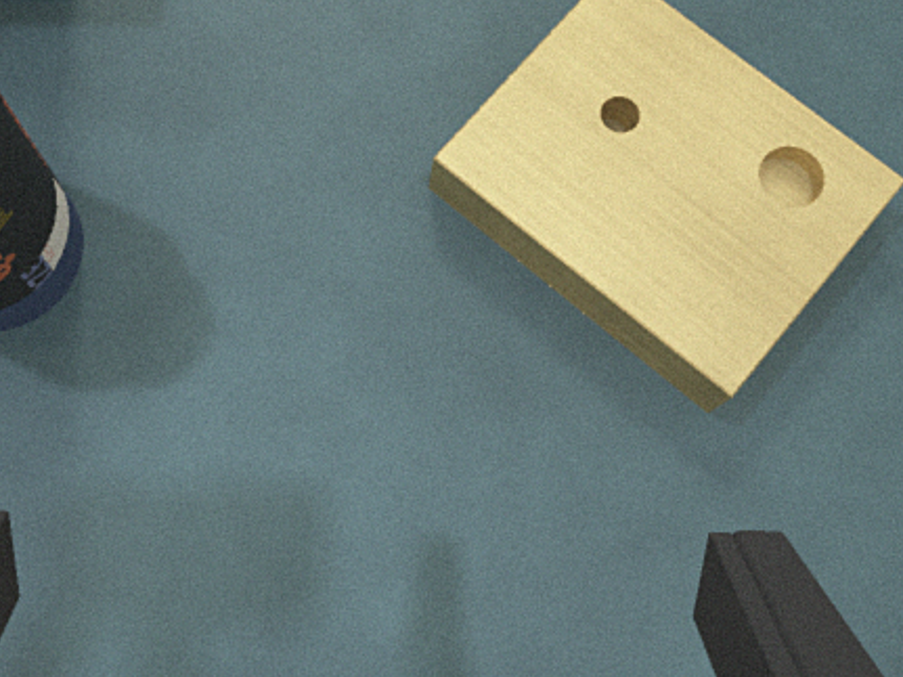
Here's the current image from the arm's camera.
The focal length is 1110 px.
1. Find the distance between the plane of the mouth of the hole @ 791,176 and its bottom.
0.7 centimetres
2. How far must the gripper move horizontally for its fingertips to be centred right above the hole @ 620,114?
13.1 centimetres
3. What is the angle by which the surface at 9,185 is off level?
90°
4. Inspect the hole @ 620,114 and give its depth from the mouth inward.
1.3 centimetres
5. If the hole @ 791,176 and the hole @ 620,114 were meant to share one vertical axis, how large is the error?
4.3 centimetres
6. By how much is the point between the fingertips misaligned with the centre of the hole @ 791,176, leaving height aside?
14.3 centimetres
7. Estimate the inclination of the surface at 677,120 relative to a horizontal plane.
0°
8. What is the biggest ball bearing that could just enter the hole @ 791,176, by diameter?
1.6 centimetres
